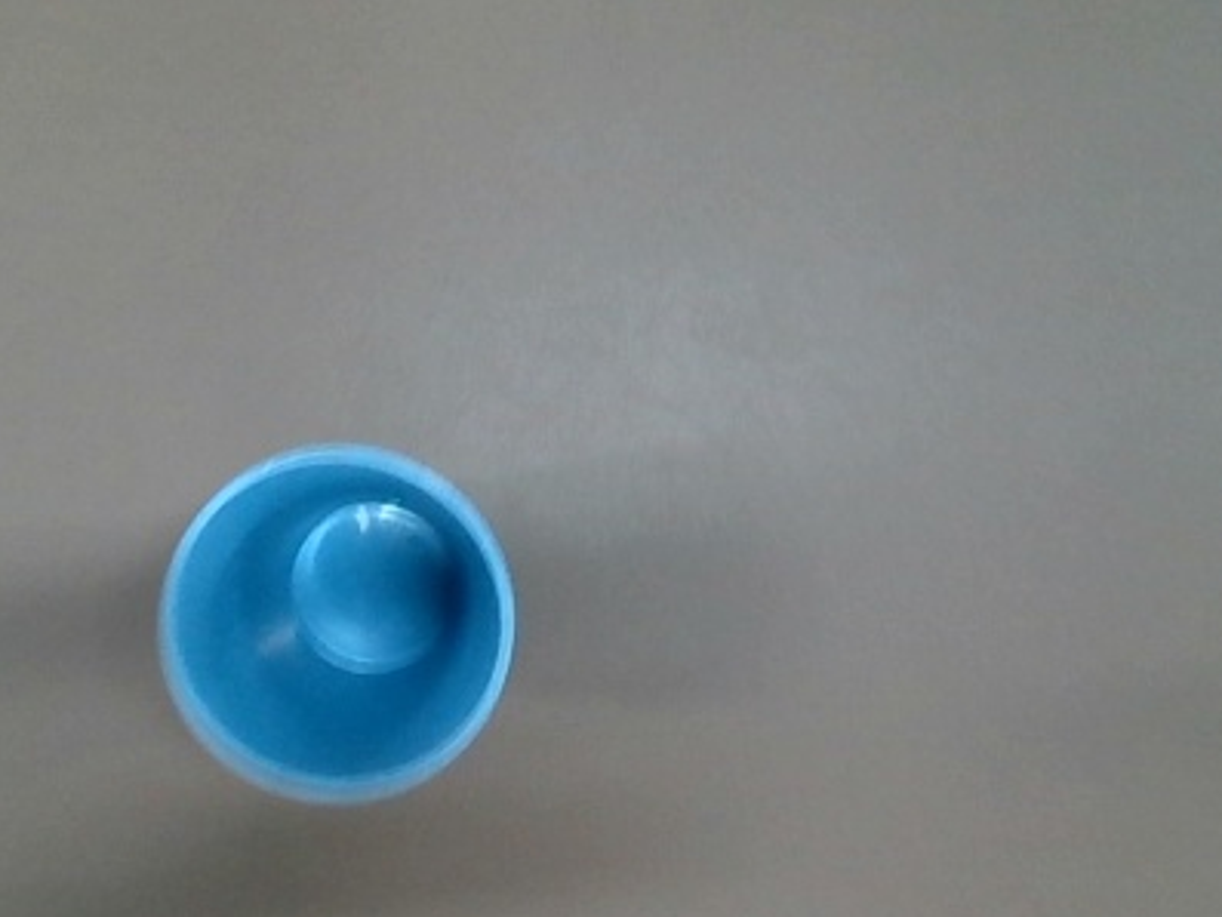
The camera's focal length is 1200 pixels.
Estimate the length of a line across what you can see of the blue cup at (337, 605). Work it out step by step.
True size ~ 8.6 cm
Edges: (337, 447), (337, 801)
Size in pixels = 801 - 447 = 354 px
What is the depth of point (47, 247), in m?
0.37
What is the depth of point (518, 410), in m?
0.38
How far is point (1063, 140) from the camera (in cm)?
37.6
